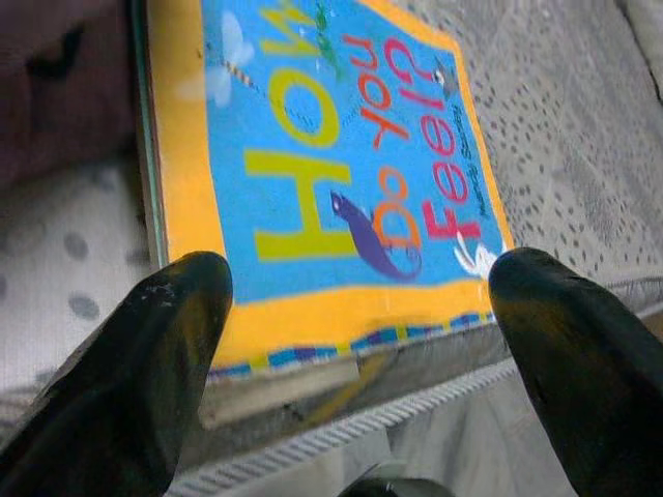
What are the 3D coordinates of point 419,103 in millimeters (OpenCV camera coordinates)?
(42, -72, 210)

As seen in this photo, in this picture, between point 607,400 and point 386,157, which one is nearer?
point 607,400

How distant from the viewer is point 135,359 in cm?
6.0

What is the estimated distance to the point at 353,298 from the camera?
0.148 meters

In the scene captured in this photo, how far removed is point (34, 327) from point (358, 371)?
10.1cm

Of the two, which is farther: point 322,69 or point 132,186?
point 322,69

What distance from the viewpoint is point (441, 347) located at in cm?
19.2

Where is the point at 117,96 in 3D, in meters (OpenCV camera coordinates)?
(-0.058, -0.040, 0.111)

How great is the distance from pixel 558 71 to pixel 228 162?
0.411 m

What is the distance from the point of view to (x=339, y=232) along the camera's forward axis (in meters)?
0.151

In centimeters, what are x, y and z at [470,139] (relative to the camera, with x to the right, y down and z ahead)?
(7.6, -6.1, 23.6)

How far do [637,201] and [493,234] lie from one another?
0.977 ft

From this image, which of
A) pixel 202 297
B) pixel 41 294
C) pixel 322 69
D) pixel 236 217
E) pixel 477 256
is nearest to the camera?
pixel 202 297

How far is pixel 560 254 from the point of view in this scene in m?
0.284

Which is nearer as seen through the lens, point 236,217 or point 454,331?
point 236,217

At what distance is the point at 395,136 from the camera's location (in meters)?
0.189

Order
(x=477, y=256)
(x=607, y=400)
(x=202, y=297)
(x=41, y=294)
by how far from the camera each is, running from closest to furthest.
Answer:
1. (x=607, y=400)
2. (x=202, y=297)
3. (x=41, y=294)
4. (x=477, y=256)

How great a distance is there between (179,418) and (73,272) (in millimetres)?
60

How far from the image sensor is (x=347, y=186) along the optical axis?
6.30 inches

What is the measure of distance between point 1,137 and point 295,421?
0.406 ft

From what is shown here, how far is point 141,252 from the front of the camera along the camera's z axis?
12.2 centimetres

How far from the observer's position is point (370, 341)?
150mm

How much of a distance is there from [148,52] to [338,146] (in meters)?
0.072
